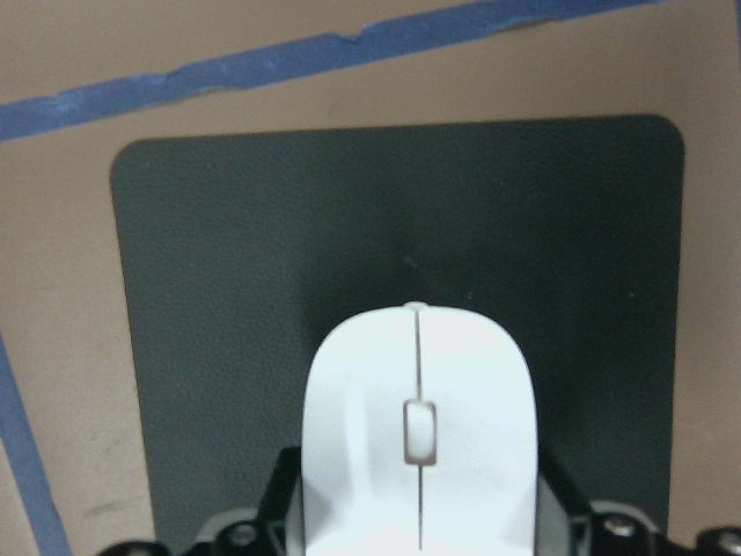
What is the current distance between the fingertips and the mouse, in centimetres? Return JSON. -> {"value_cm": 3.6}
